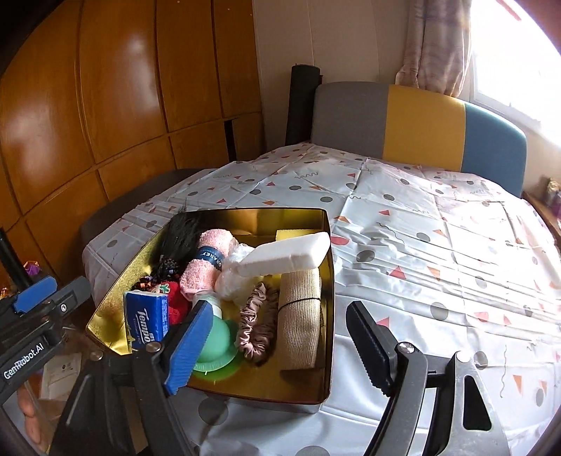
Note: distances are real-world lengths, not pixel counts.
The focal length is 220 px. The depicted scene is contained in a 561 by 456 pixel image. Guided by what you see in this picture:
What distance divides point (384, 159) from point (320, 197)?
0.59m

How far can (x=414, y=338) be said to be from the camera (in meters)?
0.20

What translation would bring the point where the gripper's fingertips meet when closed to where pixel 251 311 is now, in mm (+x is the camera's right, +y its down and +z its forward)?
(-28, 29, 76)

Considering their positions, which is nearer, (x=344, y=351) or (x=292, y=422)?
(x=292, y=422)

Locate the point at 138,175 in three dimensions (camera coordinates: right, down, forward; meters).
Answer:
(-0.627, -0.309, 0.777)

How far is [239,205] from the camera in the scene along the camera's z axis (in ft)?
1.57

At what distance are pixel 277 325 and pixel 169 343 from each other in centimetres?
13.8

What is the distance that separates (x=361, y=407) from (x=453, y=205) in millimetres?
579

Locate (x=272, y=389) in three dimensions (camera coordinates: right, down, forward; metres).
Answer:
(-0.006, 0.137, 0.171)

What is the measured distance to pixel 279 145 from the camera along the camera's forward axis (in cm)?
143.8

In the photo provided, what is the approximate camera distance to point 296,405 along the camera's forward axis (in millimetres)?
122

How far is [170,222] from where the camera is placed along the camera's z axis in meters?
0.35

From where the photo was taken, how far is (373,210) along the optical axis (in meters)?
0.42

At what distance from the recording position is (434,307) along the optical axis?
22.3cm

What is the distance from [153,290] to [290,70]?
1458 mm

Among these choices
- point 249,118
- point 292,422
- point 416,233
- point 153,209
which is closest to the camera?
point 292,422

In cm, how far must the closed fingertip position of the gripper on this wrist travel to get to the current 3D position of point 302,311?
6.8

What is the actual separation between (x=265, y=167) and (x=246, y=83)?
917mm

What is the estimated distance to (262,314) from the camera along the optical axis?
0.22 m

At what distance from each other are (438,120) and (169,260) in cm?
105.5

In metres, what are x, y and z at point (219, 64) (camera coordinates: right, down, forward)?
(-0.342, -1.030, 0.876)

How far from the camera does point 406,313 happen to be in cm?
22.4

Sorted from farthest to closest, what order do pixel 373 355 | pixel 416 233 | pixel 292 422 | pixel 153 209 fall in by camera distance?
pixel 153 209, pixel 416 233, pixel 292 422, pixel 373 355

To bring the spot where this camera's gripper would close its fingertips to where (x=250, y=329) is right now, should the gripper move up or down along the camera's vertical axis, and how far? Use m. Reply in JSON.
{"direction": "down", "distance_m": 0.046}

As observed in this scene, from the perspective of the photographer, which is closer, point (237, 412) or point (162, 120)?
point (237, 412)

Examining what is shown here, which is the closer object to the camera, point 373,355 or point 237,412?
point 373,355

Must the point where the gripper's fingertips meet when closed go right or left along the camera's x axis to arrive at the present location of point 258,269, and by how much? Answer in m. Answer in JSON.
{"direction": "left", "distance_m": 0.022}
